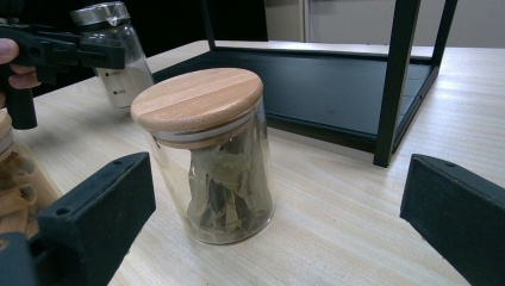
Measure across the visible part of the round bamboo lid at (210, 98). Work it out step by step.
True size ≈ 5.3 cm
Opposite edges: (131, 114), (262, 88)
Apparent size = √((262 − 131)² + (114 − 88)²) = 134 px
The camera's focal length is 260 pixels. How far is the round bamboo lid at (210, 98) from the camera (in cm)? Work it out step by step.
Depth = focal length × true size ÷ apparent size = 260 × 5.3 ÷ 134 = 10.3 cm
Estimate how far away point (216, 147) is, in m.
0.102
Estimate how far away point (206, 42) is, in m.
0.665
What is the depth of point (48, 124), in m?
0.349
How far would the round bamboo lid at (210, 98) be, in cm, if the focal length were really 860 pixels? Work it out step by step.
Depth = focal length × true size ÷ apparent size = 860 × 5.3 ÷ 134 = 34.0 cm
